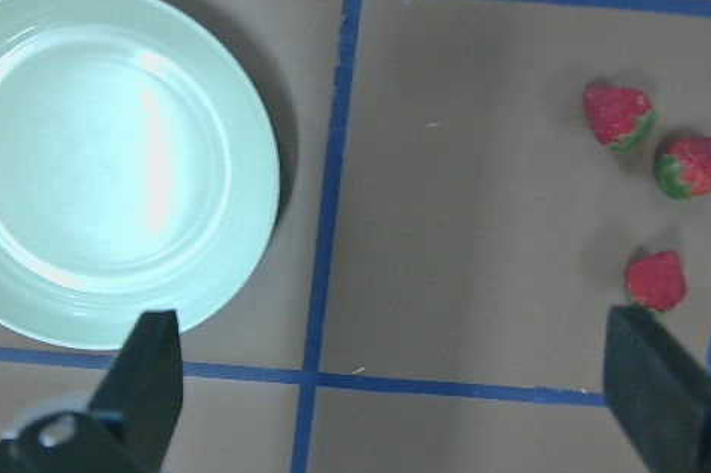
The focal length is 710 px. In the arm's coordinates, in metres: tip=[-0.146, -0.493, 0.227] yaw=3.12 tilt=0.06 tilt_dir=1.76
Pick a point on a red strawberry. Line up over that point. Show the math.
Red strawberry: pixel (622, 115)
Where the gripper would land: (365, 111)
Gap right in the image: about 0.126 m
Gap up in the image: about 0.002 m
Image right, in the arm's axes = (cos(yaw), sin(yaw)) = (cos(3.12), sin(3.12)) = (-1.000, 0.022)
Image up, in the arm's axes = (-sin(yaw), cos(yaw)) = (-0.022, -1.000)
Move = gap right * image right + gap up * image up = 0.126 * (-1.000, 0.022) + 0.002 * (-0.022, -1.000) = (-0.126, 0.001) m
Target = tip + move = (-0.146, -0.493) + (-0.126, 0.001) = (-0.272, -0.492) m
Distance to move = sqrt((-0.126)^2 + 0.001^2) = 0.126 m
Lined up before moving (within 0.02 m)? 0.126 >= 0.02, so no
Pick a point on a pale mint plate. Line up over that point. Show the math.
Pale mint plate: pixel (83, 153)
Where the gripper would land: (365, 111)
Gap right in the image: about -0.151 m
Gap up in the image: about -0.019 m
Image right, in the arm's axes = (cos(yaw), sin(yaw)) = (cos(3.12), sin(3.12)) = (-1.000, 0.022)
Image up, in the arm's axes = (-sin(yaw), cos(yaw)) = (-0.022, -1.000)
Move = gap right * image right + gap up * image up = -0.151 * (-1.000, 0.022) + (-0.019) * (-0.022, -1.000) = (0.151, 0.016) m
Target = tip + move = (-0.146, -0.493) + (0.151, 0.016) = (0.005, -0.477) m
Distance to move = sqrt(0.151^2 + 0.016^2) = 0.152 m
Lined up before moving (within 0.02 m)? 0.152 >= 0.02, so no
